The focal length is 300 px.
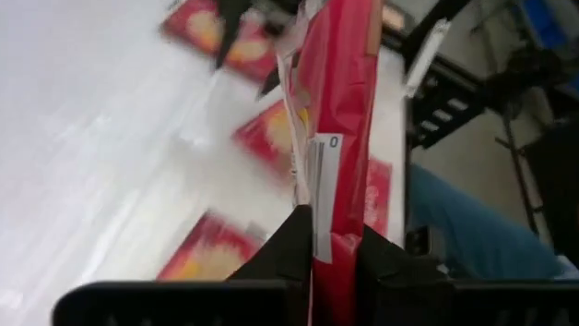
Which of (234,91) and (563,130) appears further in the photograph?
(563,130)

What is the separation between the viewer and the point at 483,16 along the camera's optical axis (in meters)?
3.30

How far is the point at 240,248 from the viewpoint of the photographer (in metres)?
0.30

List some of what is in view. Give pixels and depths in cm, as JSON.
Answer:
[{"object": "red popcorn bag", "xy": [344, 136], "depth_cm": 7.2}]

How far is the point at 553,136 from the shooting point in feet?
6.51

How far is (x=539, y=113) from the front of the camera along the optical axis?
2462 mm

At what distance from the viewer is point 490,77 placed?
678mm

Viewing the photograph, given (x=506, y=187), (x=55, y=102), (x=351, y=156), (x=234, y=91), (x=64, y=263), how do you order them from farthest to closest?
(x=506, y=187)
(x=234, y=91)
(x=55, y=102)
(x=64, y=263)
(x=351, y=156)

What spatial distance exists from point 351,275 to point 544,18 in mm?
3552

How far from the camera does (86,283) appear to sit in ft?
0.84

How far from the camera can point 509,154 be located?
2.04m

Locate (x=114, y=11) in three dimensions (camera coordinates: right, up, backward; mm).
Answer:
(-236, 204, -402)

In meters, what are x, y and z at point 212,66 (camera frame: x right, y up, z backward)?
(-0.109, 0.135, -0.423)

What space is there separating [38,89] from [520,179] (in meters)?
2.44

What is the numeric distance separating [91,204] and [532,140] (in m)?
2.85

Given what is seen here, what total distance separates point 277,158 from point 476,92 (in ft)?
1.76

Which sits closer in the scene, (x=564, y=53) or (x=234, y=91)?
(x=234, y=91)

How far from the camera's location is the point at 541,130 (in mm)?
2378
